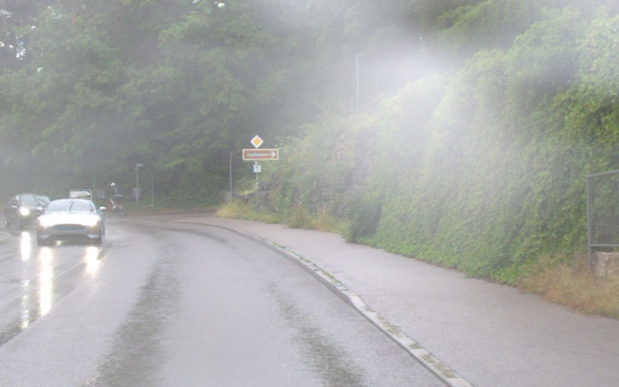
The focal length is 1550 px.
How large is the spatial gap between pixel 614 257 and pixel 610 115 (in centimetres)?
234

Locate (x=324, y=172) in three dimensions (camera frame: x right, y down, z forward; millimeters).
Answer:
(502, -717, 53302)

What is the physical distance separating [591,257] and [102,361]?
7.43m

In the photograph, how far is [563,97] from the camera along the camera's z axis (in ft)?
73.0

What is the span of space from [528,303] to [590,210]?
190 cm

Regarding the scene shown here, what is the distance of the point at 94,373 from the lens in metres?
12.9

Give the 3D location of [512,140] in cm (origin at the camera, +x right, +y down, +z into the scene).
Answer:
(331, -85, 2530)

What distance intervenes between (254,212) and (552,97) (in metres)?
45.0

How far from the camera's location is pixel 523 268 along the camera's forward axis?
843 inches

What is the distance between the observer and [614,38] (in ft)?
69.1

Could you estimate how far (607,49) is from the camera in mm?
21181

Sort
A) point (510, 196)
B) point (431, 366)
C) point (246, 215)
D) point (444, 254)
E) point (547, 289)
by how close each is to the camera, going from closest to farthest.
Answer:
1. point (431, 366)
2. point (547, 289)
3. point (510, 196)
4. point (444, 254)
5. point (246, 215)

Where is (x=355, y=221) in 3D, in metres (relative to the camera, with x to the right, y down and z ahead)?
(1.30, 0.78, 44.26)

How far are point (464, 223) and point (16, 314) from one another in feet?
36.2

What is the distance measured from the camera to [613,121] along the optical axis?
65.0 feet

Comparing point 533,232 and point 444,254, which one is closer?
point 533,232

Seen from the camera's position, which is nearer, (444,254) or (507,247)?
(507,247)

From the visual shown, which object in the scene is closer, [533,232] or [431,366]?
[431,366]

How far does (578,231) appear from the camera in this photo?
66.5 ft

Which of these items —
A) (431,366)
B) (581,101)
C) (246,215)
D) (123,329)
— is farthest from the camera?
(246,215)

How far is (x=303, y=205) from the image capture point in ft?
192

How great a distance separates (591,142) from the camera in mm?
20265

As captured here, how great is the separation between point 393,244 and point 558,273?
44.0 ft
